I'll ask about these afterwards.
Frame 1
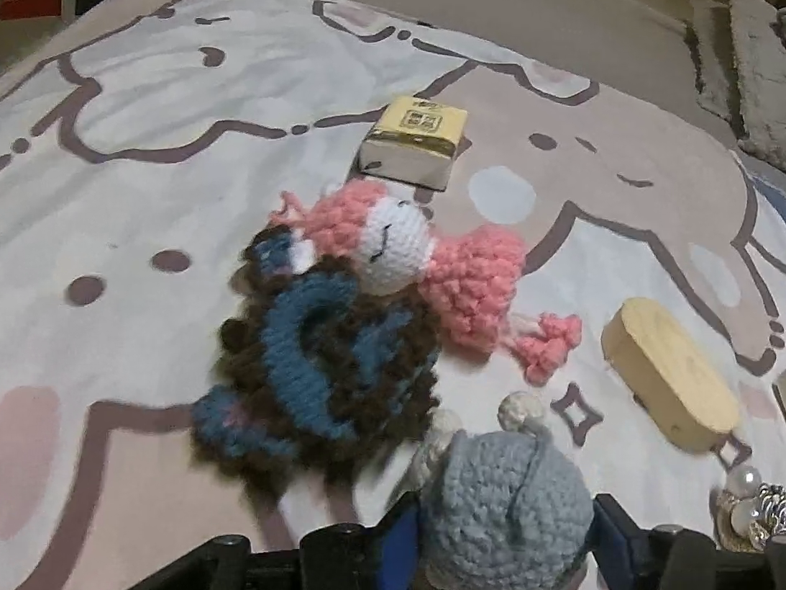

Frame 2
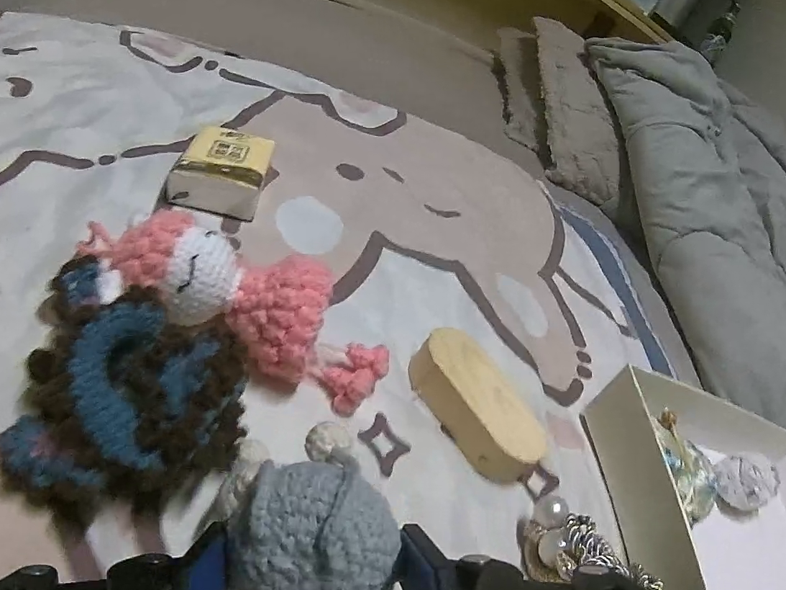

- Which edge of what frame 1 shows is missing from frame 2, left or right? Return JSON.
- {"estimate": "left"}
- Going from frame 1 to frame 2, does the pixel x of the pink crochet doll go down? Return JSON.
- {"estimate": "yes"}
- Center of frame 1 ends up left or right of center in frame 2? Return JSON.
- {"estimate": "left"}
